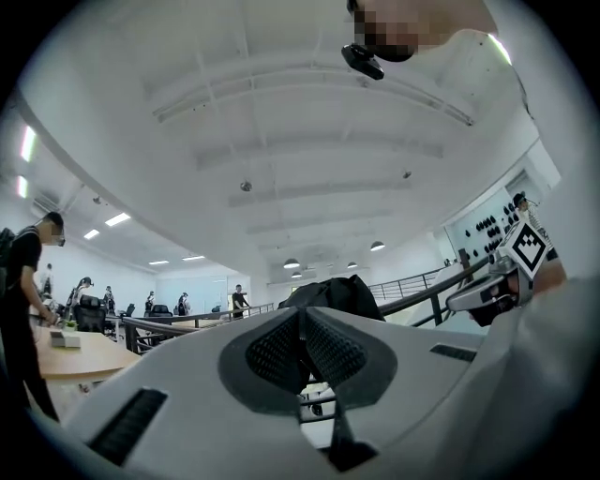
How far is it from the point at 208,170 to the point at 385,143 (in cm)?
363.4

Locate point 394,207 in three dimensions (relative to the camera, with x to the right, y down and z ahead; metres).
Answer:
(3.490, -1.186, 4.688)

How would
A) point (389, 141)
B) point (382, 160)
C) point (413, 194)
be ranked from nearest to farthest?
point (389, 141), point (382, 160), point (413, 194)

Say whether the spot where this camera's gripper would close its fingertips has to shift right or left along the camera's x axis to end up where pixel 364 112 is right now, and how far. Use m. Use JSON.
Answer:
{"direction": "right", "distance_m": 1.052}

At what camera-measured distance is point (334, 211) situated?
14.801ft

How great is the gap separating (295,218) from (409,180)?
12.326 ft

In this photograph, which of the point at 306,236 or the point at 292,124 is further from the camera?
the point at 306,236

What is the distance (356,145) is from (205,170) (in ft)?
9.799

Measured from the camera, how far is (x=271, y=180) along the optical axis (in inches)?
119.18

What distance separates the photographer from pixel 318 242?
6177 millimetres

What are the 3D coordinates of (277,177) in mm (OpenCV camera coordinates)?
(-520, -1390, 3016)

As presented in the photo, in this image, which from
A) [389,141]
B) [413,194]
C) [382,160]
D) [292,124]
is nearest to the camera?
[292,124]

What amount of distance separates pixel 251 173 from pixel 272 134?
0.986m

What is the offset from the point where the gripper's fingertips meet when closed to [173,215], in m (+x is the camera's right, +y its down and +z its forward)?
(-1.946, -0.421, 1.605)

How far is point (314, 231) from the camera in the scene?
5282mm

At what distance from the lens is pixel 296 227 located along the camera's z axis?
4872 millimetres

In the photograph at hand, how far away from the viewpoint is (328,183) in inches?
134.29

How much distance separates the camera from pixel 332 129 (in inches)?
82.04

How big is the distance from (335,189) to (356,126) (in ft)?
5.493

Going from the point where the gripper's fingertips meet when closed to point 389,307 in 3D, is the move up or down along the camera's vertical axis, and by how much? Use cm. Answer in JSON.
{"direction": "down", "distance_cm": 45.1}

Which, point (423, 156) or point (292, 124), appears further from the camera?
point (423, 156)

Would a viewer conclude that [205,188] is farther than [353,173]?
No

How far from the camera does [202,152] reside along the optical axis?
6.413ft

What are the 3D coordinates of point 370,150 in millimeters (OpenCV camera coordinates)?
(1477, -1887, 2536)

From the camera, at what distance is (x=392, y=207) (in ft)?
15.263

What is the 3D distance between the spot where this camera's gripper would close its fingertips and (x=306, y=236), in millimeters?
5449

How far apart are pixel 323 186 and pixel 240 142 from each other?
2.189m
